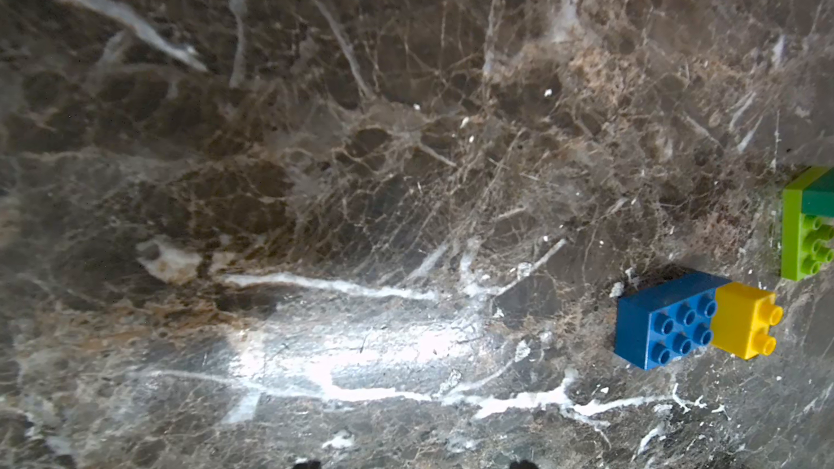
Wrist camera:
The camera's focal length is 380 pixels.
Horizontally in the photo, is the path from the blue brick at [661, 319] to the lime-green brick at [804, 238] to the right or to the left?
1) right
2) left
1)

Imagine someone sliding the blue brick at [661, 319] over to the dark-green brick at [832, 193]. Right or left, in the image?
1) right
2) left
1)

If you start at the blue brick at [661, 319] and move toward the lime-green brick at [804, 238] in the picture, do you go down or up?
1) up
2) down
1)

